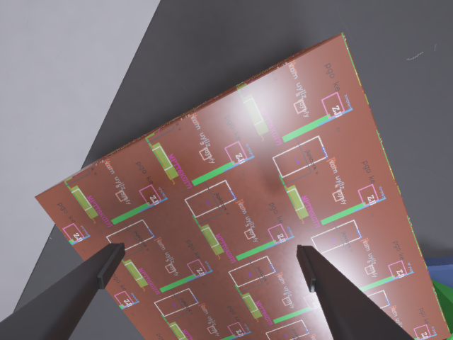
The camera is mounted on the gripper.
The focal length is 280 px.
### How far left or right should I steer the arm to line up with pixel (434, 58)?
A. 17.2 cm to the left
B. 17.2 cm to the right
B.

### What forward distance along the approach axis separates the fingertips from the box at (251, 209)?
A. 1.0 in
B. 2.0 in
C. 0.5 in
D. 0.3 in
A.

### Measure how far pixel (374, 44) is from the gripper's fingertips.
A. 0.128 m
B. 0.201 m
B.

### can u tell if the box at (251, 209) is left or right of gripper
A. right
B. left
A.

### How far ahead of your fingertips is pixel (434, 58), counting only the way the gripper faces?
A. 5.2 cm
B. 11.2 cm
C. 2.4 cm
B.

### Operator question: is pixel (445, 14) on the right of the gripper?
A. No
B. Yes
B.

